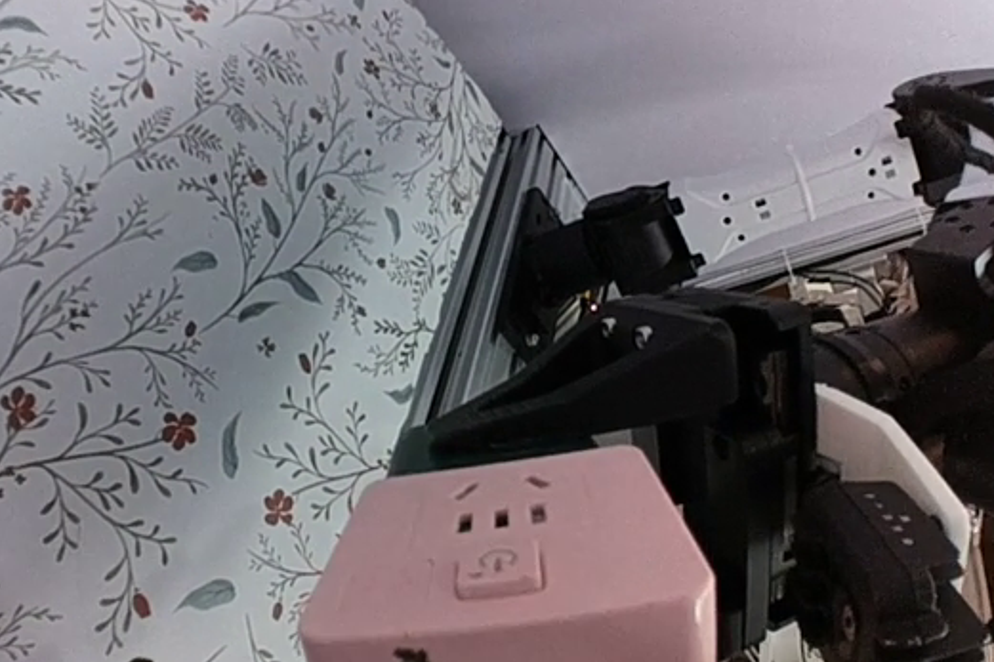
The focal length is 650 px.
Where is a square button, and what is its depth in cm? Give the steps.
Pixel: (495, 567)
Edge pixels: (457, 571), (540, 565)
Span in pixels = sqrt((540 - 457)**2 + (571 - 565)**2) = 83 px
Physical span ~ 1.2 cm
Depth = focal length * physical span / span in pixels = 650 * 1.2 / 83 = 9.4 cm
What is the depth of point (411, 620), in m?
0.08
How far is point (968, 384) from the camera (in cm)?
15.5
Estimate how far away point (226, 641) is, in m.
0.26
